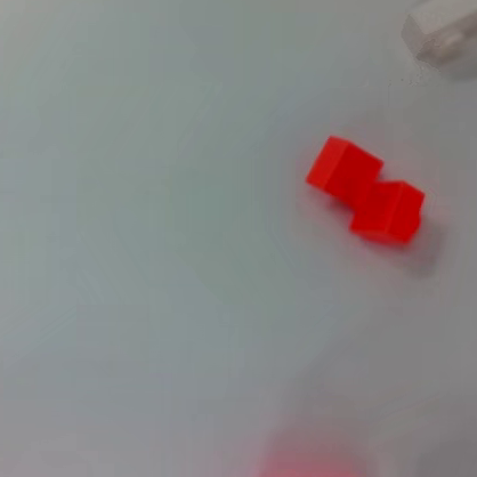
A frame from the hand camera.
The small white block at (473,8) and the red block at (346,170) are 6.2 cm apart.
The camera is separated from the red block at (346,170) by 20.5 cm.
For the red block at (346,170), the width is 1.7 cm.
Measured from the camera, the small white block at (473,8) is 20.8 cm away.
